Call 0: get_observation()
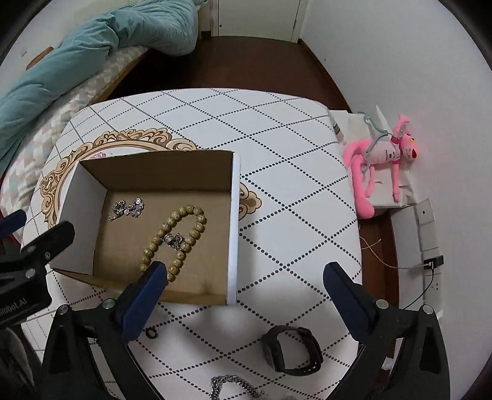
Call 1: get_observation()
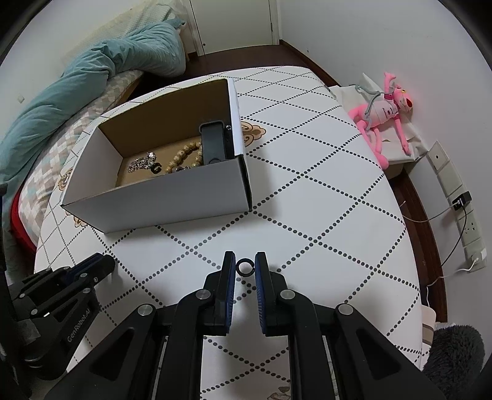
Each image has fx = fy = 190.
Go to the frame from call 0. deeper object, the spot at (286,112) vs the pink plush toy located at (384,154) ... The pink plush toy located at (384,154)
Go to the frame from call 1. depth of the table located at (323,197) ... 0.16 m
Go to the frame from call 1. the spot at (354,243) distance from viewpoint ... 0.14 m
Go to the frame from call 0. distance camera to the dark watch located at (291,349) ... 0.15 m
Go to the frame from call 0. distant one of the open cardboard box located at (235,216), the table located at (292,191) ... The table
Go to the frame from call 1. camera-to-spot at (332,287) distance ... 0.13 m
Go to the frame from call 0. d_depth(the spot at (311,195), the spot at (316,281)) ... 0.04 m
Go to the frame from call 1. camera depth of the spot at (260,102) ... 0.24 m
